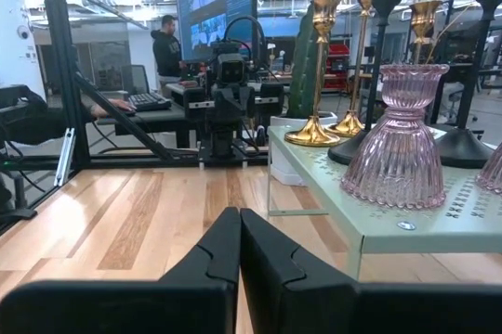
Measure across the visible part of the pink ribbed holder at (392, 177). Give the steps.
Physical span ≈ 9.2 cm
Edges: (392, 206), (396, 65)
Span in pixels = √((396 − 392)² + (206 − 65)²) = 141 px
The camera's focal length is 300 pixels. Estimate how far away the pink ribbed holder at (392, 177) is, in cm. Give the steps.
Depth = focal length × physical span ÷ span in pixels = 300 × 9.2 ÷ 141 = 19.6 cm
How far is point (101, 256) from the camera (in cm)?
41.0
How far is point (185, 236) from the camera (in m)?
0.457
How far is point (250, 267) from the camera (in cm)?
8.2
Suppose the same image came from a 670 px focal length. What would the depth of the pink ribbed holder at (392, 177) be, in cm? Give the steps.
Depth = focal length × physical span ÷ span in pixels = 670 × 9.2 ÷ 141 = 43.7 cm
